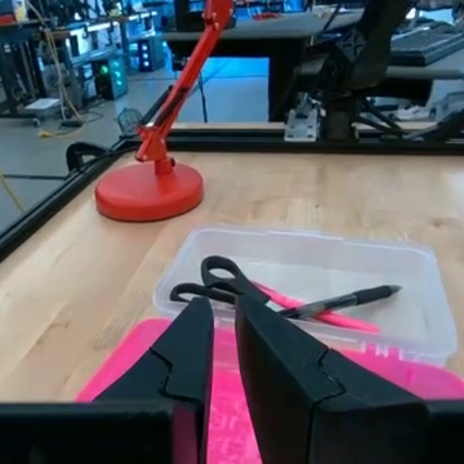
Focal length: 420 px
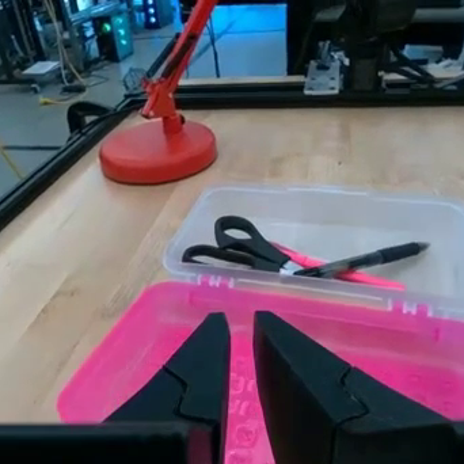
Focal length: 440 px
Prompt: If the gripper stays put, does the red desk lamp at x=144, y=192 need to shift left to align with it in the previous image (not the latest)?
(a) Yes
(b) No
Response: b

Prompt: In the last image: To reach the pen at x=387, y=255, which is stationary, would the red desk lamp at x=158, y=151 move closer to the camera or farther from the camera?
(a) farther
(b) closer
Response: b

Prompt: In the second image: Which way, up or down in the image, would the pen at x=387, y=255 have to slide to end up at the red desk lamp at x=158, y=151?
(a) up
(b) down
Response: a

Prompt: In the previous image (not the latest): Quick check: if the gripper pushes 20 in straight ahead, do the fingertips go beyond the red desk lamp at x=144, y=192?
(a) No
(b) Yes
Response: b

